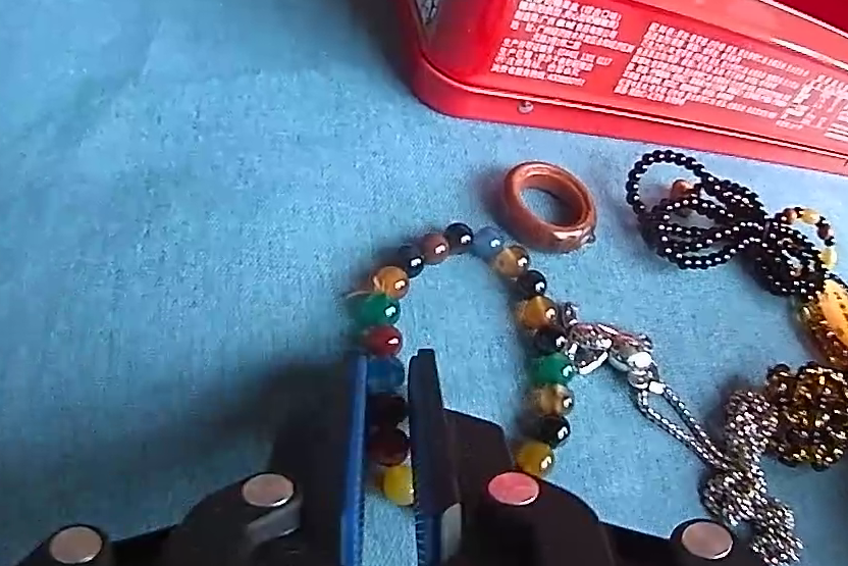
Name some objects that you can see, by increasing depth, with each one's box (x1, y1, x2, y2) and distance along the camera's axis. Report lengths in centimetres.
1. colorful bead bracelet: [348, 222, 576, 506]; 13.7 cm
2. brown ring: [501, 161, 596, 252]; 16.3 cm
3. black bead bracelet: [626, 150, 837, 300]; 18.6 cm

